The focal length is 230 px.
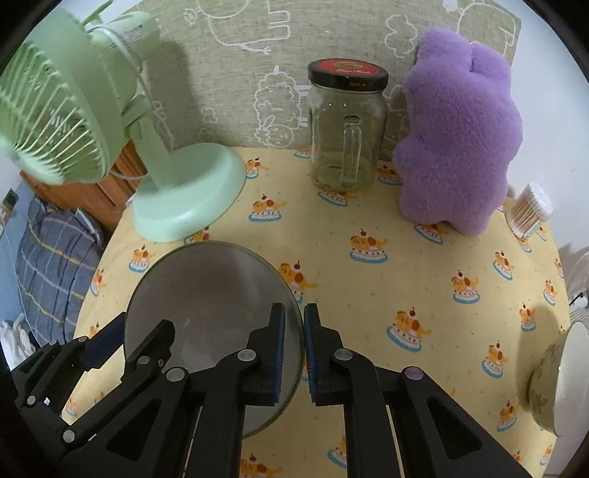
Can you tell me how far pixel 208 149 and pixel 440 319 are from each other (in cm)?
35.0

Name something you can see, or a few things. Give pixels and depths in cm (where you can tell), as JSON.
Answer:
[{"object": "glass jar", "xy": [346, 140]}, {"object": "cream bowl", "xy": [558, 384]}, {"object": "tablecloth", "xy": [424, 266], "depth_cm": 20.2}, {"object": "purple plush toy", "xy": [457, 147], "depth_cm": 15.2}]

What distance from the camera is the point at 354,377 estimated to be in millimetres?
63

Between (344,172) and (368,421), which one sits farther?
(344,172)

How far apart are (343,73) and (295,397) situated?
0.854 feet

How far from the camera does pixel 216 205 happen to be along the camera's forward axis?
0.250m

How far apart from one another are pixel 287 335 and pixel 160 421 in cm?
8.4

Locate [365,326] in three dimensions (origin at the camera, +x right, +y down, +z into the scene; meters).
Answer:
(0.060, 0.073, 0.178)

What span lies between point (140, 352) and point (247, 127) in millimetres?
308

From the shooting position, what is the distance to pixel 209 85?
244 millimetres

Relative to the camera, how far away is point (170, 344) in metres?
0.117

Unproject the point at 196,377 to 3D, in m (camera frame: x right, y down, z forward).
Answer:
(-0.036, 0.050, 0.066)

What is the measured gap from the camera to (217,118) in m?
0.292

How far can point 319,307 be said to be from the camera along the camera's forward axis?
0.190m

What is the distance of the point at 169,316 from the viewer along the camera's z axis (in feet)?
0.472

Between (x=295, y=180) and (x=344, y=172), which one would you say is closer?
(x=344, y=172)

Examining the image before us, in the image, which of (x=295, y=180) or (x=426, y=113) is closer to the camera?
(x=426, y=113)

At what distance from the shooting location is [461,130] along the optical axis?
14.3cm
